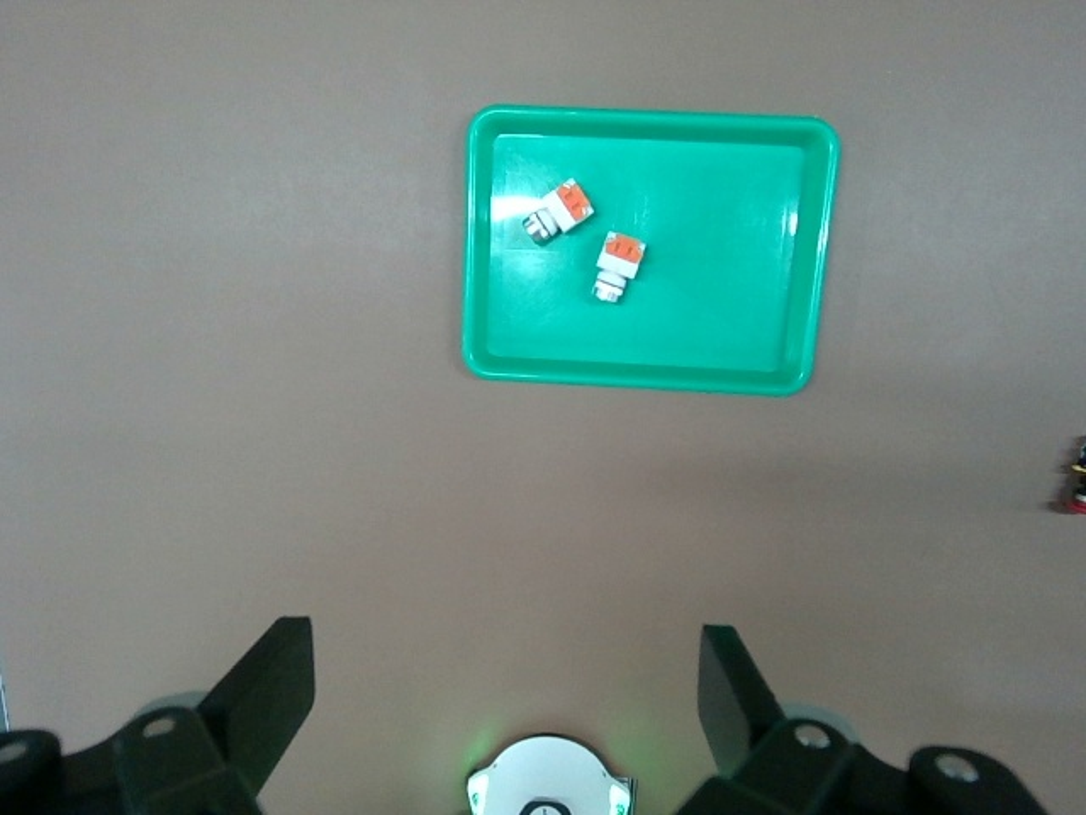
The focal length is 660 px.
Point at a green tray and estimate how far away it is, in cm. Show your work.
Location: (645, 379)
Endpoints: (463, 243), (827, 258)
Span in the image = sqrt((827 - 463)**2 + (258 - 243)**2) = 364 px
True span ~ 34.2 cm
Distance = focal length * true span / span in the image = 660 * 34.2 / 364 = 62.0 cm
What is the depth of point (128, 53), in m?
0.624
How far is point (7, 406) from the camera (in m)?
0.706
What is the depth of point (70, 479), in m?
0.721
